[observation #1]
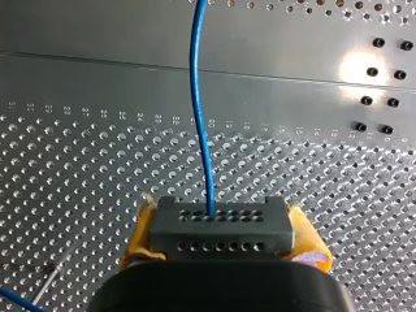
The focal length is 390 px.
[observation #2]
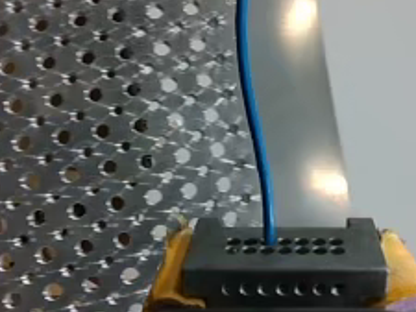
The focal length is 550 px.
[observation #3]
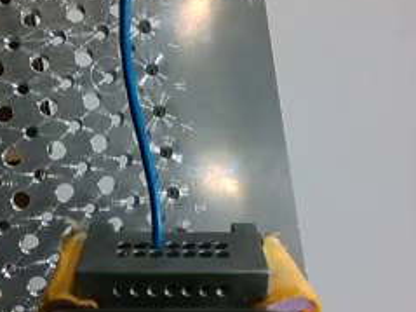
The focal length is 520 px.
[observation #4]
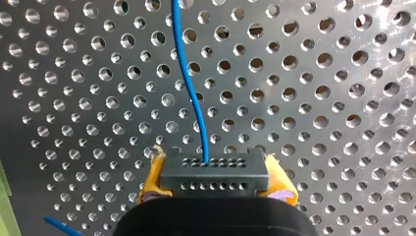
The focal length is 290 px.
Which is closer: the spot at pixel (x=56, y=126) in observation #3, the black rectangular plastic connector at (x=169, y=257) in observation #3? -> That's the black rectangular plastic connector at (x=169, y=257) in observation #3.
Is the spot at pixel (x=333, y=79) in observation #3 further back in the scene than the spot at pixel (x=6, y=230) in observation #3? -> yes
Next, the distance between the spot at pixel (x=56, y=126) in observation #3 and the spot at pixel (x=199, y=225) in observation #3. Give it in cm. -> Estimated: 8.3 cm.
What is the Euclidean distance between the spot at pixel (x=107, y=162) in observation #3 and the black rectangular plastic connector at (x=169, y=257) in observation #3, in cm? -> I get 14.0 cm.
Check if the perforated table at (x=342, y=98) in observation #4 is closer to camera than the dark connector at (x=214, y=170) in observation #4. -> no
